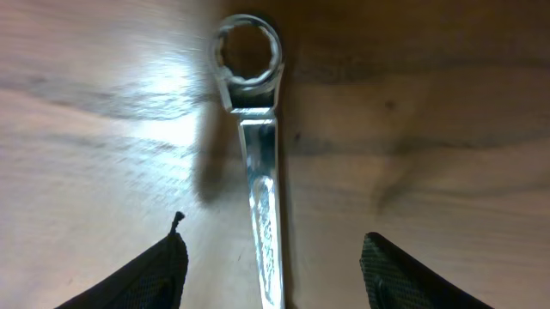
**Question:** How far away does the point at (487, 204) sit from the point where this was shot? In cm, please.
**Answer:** 9.8

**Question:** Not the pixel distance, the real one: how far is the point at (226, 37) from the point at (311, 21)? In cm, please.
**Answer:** 2.1

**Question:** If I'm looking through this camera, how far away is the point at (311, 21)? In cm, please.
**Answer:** 6.6

